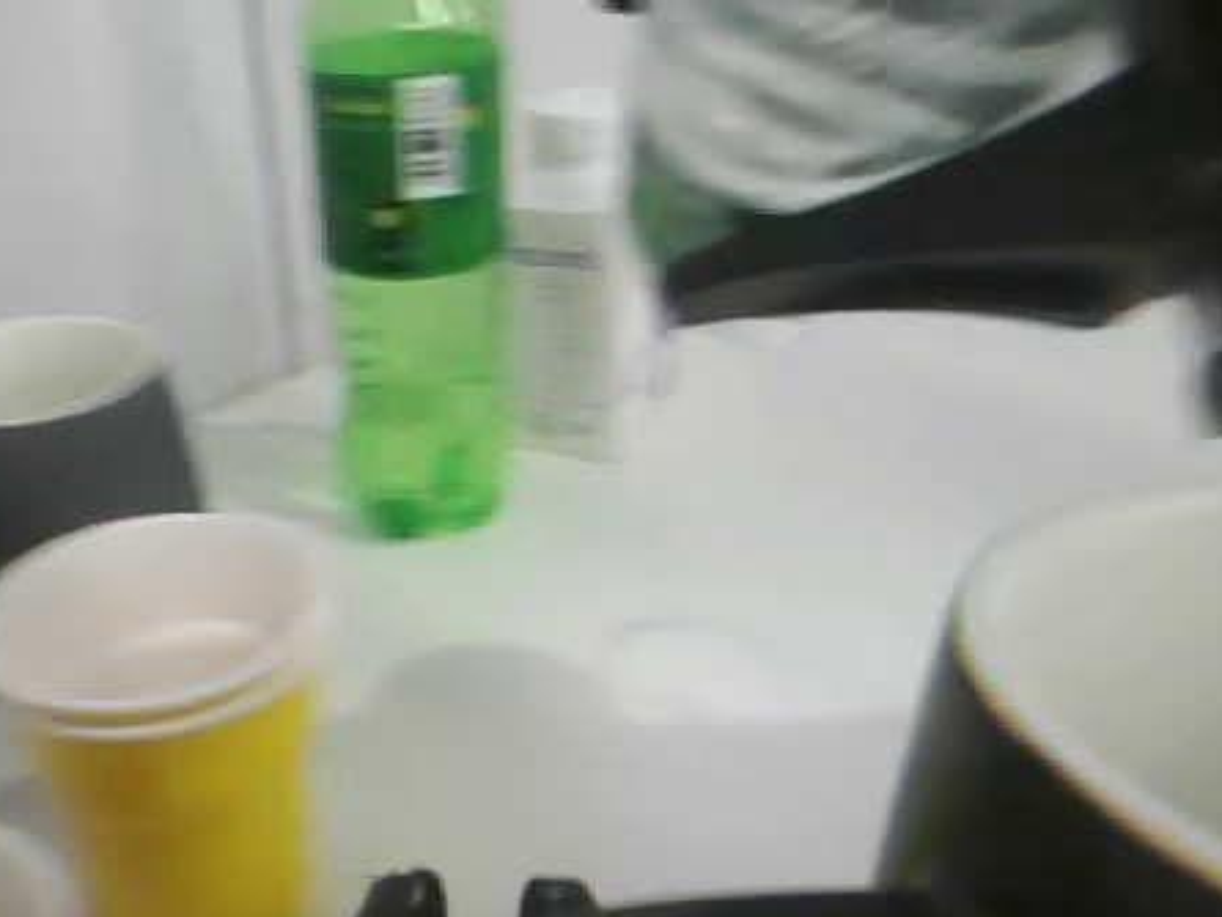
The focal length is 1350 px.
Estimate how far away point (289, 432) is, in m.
0.557
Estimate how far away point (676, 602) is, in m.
0.432
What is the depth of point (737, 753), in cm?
36.7
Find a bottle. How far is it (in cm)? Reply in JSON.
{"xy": [407, 70], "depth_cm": 39.5}
